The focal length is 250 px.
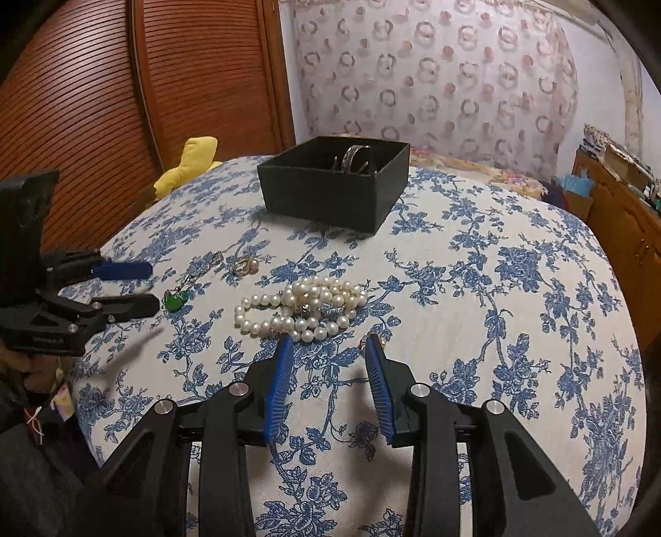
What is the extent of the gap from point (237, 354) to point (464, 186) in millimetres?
334

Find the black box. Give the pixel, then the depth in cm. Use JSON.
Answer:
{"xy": [330, 194], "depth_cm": 21.9}

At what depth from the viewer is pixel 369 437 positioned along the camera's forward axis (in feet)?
0.35

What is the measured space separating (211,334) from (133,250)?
0.22 m

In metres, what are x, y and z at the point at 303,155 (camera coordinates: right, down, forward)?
(-0.033, -0.156, 0.295)

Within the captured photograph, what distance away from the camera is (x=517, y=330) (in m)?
0.14

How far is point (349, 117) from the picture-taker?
1867mm

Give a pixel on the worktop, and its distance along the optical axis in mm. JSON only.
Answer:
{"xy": [474, 289], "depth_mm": 168}

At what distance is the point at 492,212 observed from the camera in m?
0.25

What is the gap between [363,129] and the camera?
6.226 ft

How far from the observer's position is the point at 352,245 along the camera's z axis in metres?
0.22

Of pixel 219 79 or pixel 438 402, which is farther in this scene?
pixel 219 79

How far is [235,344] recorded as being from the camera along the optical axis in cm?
15.5

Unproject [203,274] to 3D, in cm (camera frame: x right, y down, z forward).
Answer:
(-11.4, -0.4, 21.0)

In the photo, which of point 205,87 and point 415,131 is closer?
point 205,87

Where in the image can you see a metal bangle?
[356,158]

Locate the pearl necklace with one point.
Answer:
(305, 307)

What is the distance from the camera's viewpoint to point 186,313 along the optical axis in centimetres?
17.8

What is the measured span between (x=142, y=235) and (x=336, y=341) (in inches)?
12.55

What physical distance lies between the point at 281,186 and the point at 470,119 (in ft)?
6.52

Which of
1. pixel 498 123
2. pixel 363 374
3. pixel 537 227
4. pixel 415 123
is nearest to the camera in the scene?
pixel 363 374
